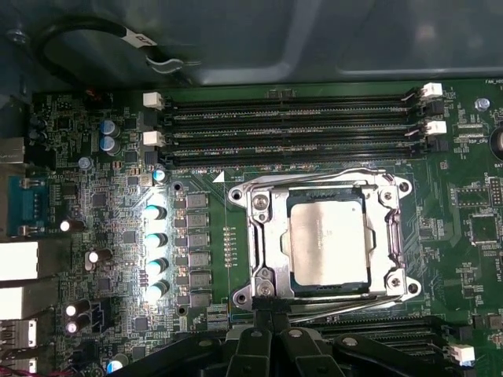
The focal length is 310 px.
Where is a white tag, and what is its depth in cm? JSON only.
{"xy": [134, 35], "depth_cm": 13.3}
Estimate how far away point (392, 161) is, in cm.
17.8
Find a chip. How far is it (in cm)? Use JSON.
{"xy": [328, 243], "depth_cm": 16.5}
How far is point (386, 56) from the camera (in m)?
0.16
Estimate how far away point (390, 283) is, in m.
0.17
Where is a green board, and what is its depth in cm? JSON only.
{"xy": [471, 259], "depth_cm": 17.5}
